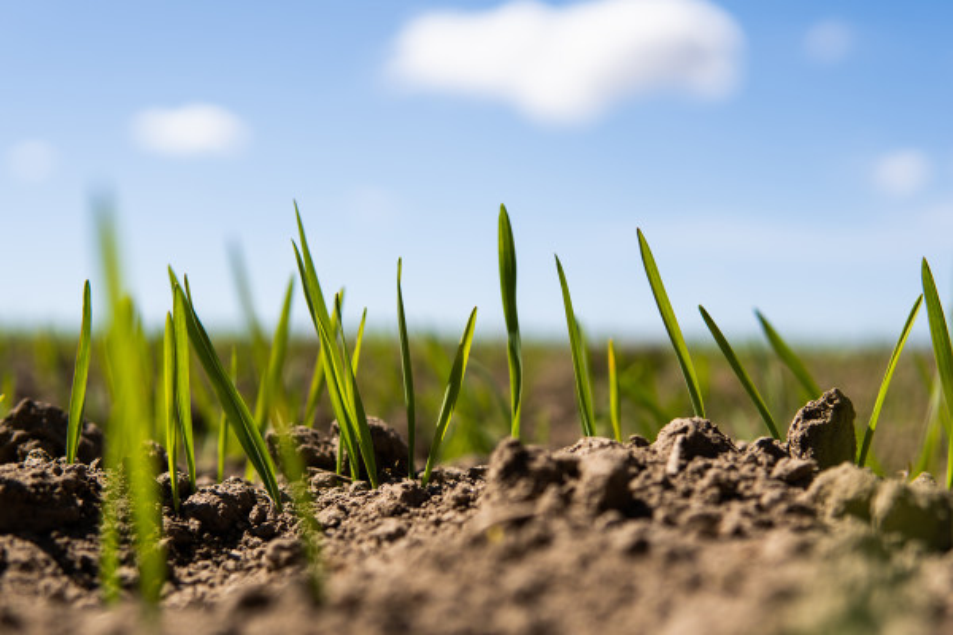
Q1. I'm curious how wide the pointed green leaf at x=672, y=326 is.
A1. 0.4 cm

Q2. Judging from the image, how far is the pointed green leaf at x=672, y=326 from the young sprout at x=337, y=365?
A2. 10.4 cm

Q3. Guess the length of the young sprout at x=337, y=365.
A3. 9.0 cm

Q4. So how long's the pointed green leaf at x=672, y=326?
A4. 6.0 cm

